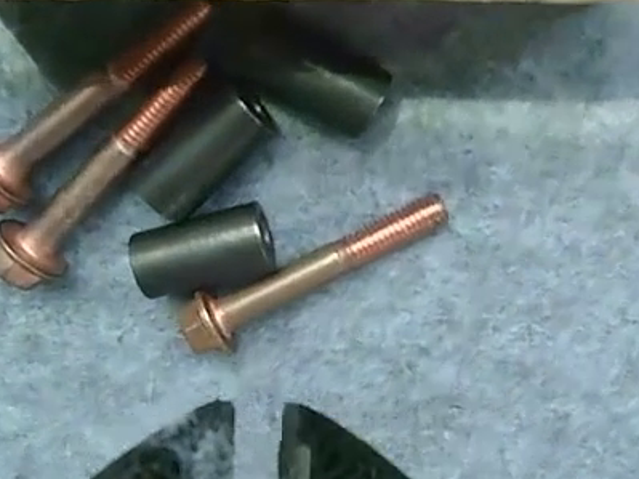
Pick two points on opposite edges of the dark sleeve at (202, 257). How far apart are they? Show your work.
True size ≈ 2.2 cm
Edge pixels: (192, 216), (212, 294)
Size in pixels = √((212 − 192)² + (294 − 216)²) = 81 px
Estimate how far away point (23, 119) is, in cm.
18.0
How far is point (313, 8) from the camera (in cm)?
16.9
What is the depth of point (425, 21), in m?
0.170
